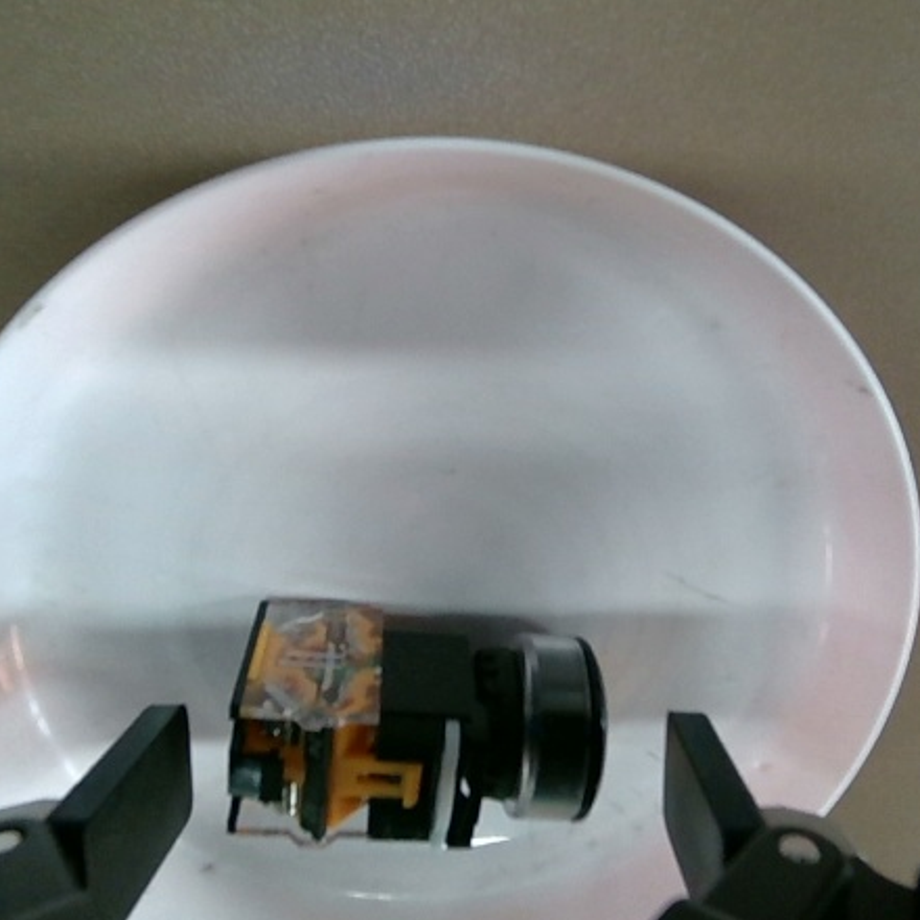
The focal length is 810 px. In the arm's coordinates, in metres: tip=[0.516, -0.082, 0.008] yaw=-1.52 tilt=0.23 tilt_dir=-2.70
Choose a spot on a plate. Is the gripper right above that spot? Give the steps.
Plate: pixel (429, 375)
Going straight down, the gripper lands at: (434, 731)
Gap right in the image ≈ 0.002 m
Gap up in the image ≈ 0.072 m
Image right, in the arm's axes = (cos(yaw), sin(yaw)) = (cos(-1.52), sin(-1.52)) = (0.051, -0.999)
Image up, in the arm's axes = (-sin(yaw), cos(yaw)) = (0.999, 0.051)
Move = gap right × image right + gap up × image up = 0.002 × (0.051, -0.999) + 0.072 × (0.999, 0.051) = (0.072, 0.002) m
Target = tip + move = (0.516, -0.082) + (0.072, 0.002) = (0.588, -0.080) m
Distance to move = √(0.072² + 0.002²) = 0.072 m
Lined up (within 0.02 m)? 0.072 ≥ 0.02, so no
